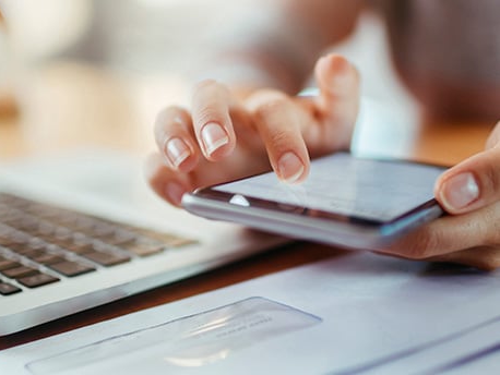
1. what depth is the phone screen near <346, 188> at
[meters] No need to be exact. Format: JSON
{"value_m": 0.41}
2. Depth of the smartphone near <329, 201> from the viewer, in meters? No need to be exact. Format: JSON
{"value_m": 0.39}
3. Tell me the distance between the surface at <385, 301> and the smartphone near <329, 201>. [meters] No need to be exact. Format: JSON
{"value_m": 0.04}
